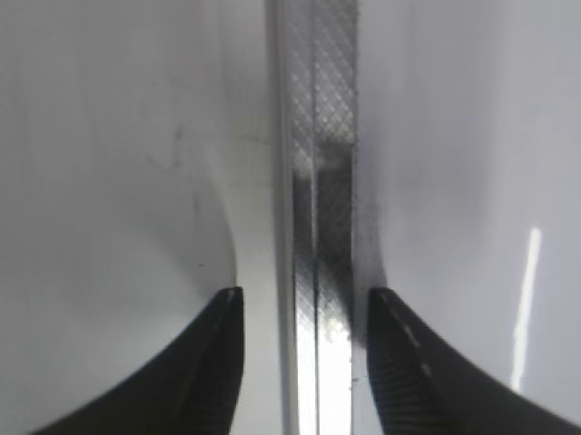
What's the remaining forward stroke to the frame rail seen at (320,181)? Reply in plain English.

Looking down the gripper's axis, the fingertips are behind the frame rail seen at (320,181) by 5 mm.

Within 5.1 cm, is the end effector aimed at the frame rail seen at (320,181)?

Yep.

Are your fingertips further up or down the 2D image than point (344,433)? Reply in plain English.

The fingertips are further up in the 2D image.

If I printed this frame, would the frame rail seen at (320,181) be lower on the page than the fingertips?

Nope.

